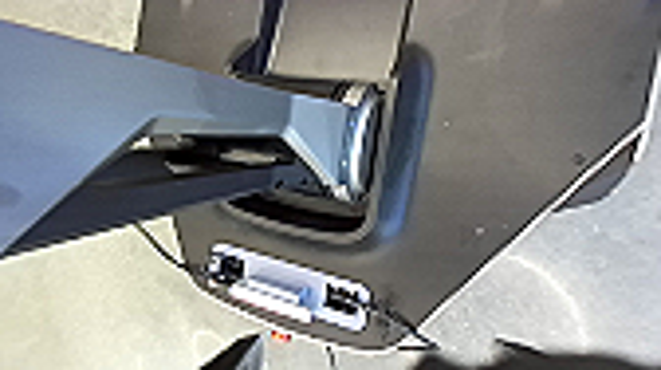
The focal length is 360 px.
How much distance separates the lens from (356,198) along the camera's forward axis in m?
0.345

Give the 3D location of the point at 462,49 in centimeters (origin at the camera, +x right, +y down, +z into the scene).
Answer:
(13.5, -13.8, 36.0)

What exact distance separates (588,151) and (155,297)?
1.079 meters

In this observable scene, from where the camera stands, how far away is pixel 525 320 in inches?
24.43

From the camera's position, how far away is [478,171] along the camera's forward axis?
0.351 m

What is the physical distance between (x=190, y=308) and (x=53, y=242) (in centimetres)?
94.1

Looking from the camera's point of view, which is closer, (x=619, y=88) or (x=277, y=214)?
(x=619, y=88)

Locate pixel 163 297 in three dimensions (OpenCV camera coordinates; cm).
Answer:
(-47.4, 32.1, 101.3)

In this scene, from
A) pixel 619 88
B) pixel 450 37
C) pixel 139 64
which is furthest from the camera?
pixel 450 37

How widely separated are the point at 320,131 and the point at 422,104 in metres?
0.135

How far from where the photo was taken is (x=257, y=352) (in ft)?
0.384

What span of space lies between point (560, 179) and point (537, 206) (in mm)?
32

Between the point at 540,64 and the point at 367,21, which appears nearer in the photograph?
the point at 540,64

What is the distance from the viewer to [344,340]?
40.3cm

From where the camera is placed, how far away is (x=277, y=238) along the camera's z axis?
17.55 inches

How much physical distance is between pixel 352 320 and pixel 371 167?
0.175 meters

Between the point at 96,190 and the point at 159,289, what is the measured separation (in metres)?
0.991

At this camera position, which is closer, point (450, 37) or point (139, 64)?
point (139, 64)

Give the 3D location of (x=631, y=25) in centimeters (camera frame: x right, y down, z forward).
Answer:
(26.6, -14.1, 31.2)

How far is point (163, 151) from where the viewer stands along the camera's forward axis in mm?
264

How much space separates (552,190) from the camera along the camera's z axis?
1.077ft

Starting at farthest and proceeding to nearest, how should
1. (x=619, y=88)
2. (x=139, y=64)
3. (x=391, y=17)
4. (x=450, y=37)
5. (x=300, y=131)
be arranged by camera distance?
(x=391, y=17) → (x=450, y=37) → (x=619, y=88) → (x=300, y=131) → (x=139, y=64)

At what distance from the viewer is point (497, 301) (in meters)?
0.637
